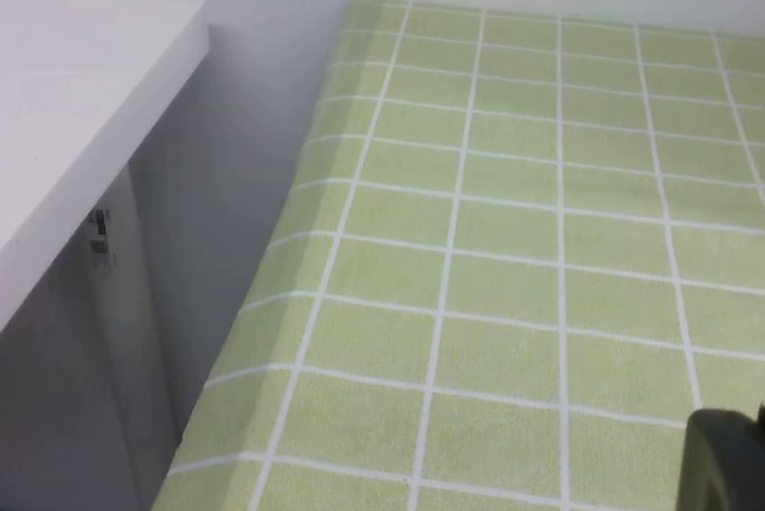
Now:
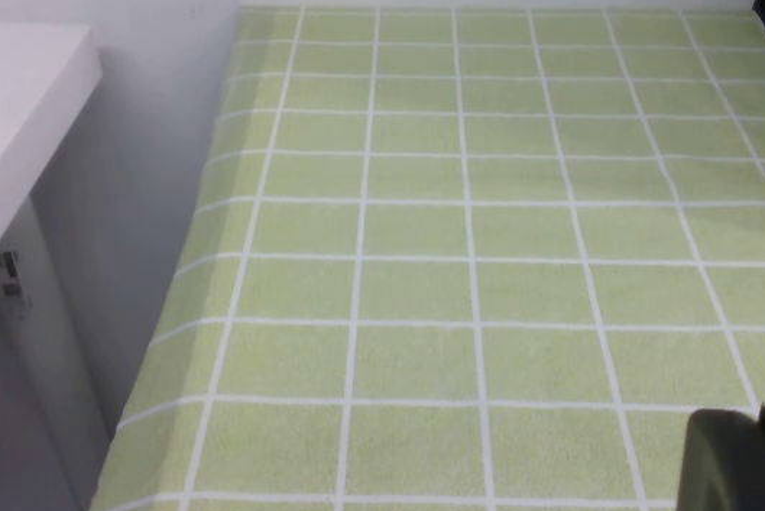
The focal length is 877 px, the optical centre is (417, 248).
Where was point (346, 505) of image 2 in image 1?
[422, 489]
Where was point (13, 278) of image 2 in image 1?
[102, 236]
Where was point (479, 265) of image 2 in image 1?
[568, 272]
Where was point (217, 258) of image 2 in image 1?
[311, 235]
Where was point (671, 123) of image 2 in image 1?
out of view
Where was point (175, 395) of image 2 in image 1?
[263, 361]
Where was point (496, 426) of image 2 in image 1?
[575, 431]
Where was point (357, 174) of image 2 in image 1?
[453, 169]
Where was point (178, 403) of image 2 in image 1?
[266, 368]
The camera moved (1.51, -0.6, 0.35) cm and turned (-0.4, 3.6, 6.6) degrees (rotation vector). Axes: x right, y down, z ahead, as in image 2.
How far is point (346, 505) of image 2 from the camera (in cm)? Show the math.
Match in image 1: (422, 489)
Lens distortion: small
With the camera's turn undone = (422, 489) rotated by (0.4, -3.6, -6.6) degrees = (394, 484)
Disparity in x = 394 - 346 = 48 px
Pixels from centre = 394 - 417 = -23 px
Depth = (focal length × move right - pixels from centre × move ahead) / disparity = (877 × 1.51 - (-23) × 0.35) / 48 = (1324.27 - (-8.05)) / 48 = 1332.32 / 48 = 27.8 cm
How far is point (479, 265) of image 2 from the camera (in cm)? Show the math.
Match in image 1: (568, 272)
Lens distortion: small
With the camera's turn undone = (568, 272) rotated by (0.4, -3.6, -6.6) degrees = (513, 251)
Disparity in x = 513 - 479 = 34 px
Pixels from centre = 513 - 417 = 96 px
Depth = (focal length × move right - pixels from centre × move ahead) / disparity = (877 × 1.51 - 96 × 0.35) / 34 = (1324.27 - 33.6) / 34 = 1290.67 / 34 = 38.0 cm
